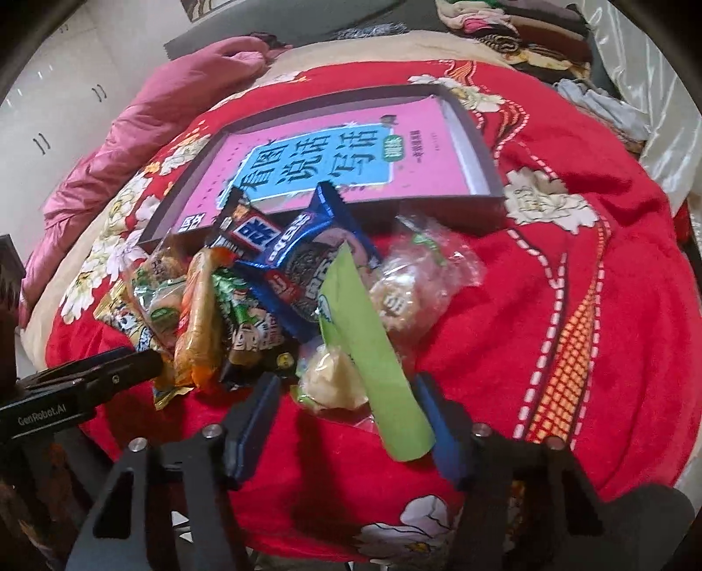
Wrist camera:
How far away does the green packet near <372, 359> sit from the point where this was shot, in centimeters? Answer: Approx. 8.4 centimeters
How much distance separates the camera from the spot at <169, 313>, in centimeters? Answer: Approx. 14.8 centimeters
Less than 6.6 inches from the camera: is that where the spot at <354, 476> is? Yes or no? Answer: Yes
